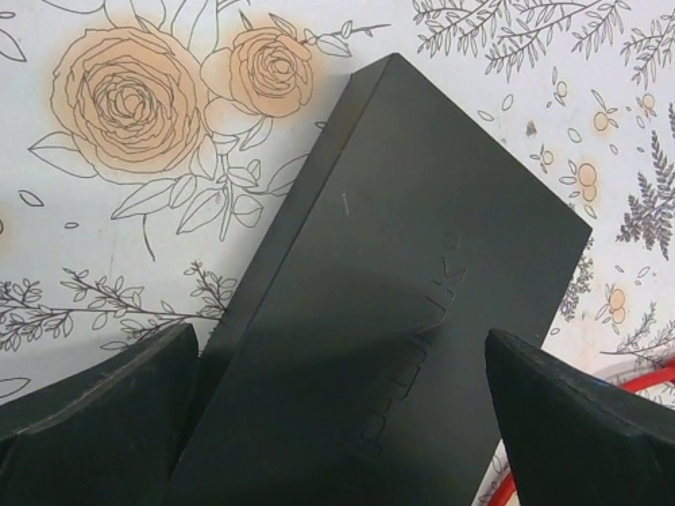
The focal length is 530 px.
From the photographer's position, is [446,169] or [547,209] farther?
[547,209]

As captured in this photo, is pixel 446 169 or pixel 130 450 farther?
pixel 446 169

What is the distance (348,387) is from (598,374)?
5.67 inches

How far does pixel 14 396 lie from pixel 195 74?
98 millimetres

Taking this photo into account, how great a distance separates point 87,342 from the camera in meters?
0.141

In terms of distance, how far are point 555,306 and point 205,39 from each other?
14.2 cm

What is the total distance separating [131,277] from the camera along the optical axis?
0.475 feet

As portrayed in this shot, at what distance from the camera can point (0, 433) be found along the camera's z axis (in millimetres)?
74

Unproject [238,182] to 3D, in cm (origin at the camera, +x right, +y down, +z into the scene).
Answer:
(-2.9, -2.0, 15.7)

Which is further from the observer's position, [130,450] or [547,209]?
[547,209]

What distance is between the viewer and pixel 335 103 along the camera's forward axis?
17.0 cm

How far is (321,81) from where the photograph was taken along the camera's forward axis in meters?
0.167

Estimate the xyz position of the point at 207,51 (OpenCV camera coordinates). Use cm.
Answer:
(-3.7, -5.6, 15.1)

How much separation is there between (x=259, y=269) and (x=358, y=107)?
54mm

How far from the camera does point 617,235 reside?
0.769ft

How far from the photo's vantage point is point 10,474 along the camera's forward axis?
0.220 ft

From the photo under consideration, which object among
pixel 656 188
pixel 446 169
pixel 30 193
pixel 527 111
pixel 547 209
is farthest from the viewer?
pixel 656 188

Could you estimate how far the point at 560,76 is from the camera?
0.213 m

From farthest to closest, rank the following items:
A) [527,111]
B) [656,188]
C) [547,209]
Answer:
[656,188] → [527,111] → [547,209]

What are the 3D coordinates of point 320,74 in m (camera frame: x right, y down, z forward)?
(-0.005, -0.055, 0.167)

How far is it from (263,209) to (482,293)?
7.4cm

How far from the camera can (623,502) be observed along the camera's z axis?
7.4 cm
